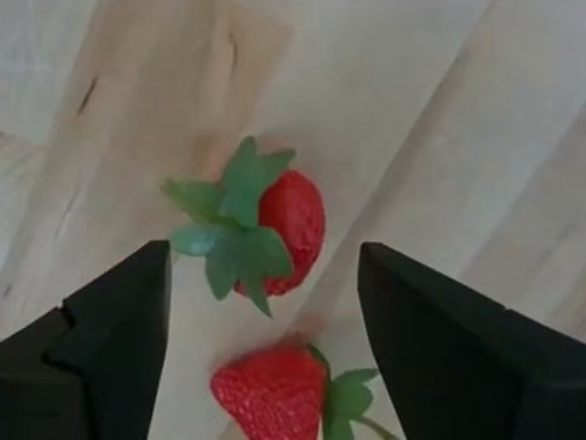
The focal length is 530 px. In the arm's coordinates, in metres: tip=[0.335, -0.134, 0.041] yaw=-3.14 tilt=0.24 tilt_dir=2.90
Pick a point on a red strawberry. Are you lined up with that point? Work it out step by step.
Red strawberry: at (270, 385)
Spot straight below the gripper: (267, 264)
Offset right in the picture ≈ 0.009 m
Offset up in the picture ≈ -0.054 m
Picture right, in the arm's axes = (cos(yaw), sin(yaw)) = (cos(-3.14), sin(-3.14)) = (-1.000, -0.002)
Picture up, in the arm's axes = (-sin(yaw), cos(yaw)) = (0.002, -1.000)
Move = offset right × picture right + offset up × picture up = 0.009 × (-1.000, -0.002) + (-0.054) × (0.002, -1.000) = (-0.009, 0.054) m
Goal = tip + move = (0.335, -0.134) + (-0.009, 0.054) = (0.326, -0.080) m
Distance to move = √((-0.009)² + 0.054²) = 0.055 m
Lined up (within 0.02 m)? 0.055 ≥ 0.02, so no
